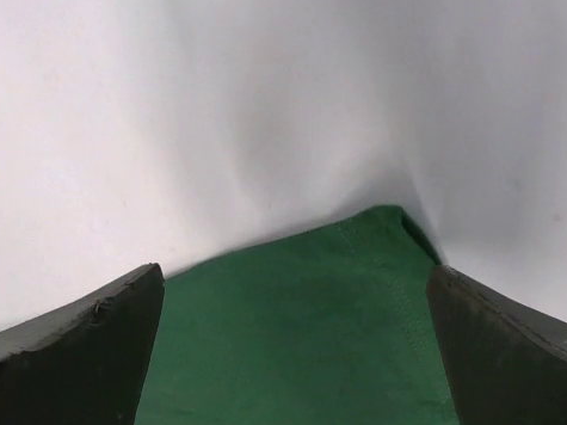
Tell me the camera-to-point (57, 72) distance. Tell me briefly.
Estimated at 210 mm.
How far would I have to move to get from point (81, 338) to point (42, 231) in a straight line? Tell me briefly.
It comes to 194 mm.
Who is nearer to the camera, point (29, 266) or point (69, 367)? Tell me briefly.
I'd say point (69, 367).
